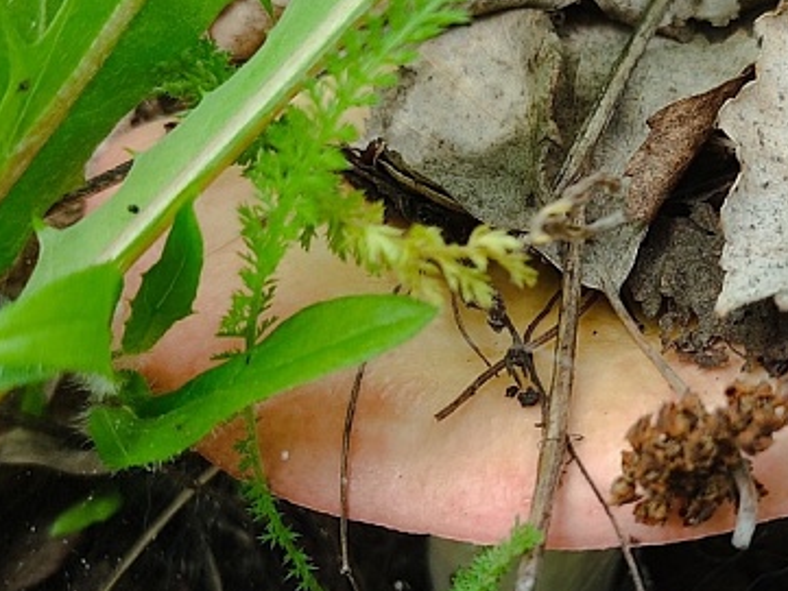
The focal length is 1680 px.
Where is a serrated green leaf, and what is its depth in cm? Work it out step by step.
Location: (258, 374)
Opposite edges: (101, 448), (428, 304)
Apparent span = √((428 - 101)² + (448 - 304)²) = 357 px
Physical span ≈ 3.0 cm
Distance from the camera = focal length · physical span / apparent span = 1680 · 3.0 / 357 = 14.1 cm
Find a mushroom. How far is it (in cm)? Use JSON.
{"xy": [603, 406], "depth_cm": 15.0}
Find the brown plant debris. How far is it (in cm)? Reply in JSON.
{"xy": [749, 424], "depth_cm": 14.0}
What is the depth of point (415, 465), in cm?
14.8
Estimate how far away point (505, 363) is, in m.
0.15
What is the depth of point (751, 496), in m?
0.14
